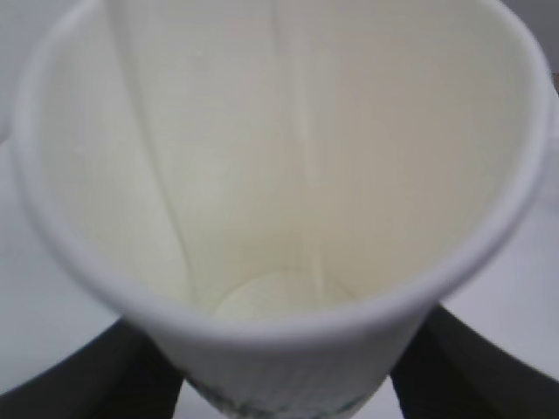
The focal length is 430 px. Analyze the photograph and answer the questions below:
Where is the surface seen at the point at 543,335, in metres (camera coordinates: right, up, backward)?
(0.168, -0.089, -0.276)

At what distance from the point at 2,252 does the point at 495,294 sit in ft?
1.23

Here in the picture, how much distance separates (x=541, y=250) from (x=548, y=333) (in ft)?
0.23

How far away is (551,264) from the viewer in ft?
1.04

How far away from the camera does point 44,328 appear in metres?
0.29

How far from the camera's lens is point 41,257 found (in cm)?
34.2

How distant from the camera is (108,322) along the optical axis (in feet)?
0.97

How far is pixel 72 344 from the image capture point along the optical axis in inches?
11.20

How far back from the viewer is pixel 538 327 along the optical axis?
11.01 inches

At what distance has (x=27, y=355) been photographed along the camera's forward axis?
0.28 meters

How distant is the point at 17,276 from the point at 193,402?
0.581 ft

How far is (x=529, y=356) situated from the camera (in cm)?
26.6

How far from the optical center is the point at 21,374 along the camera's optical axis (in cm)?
27.0

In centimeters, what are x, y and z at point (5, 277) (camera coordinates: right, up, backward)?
(-20.7, -6.2, -32.8)

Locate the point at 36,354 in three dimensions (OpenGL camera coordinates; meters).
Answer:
(-0.157, -0.103, -0.280)
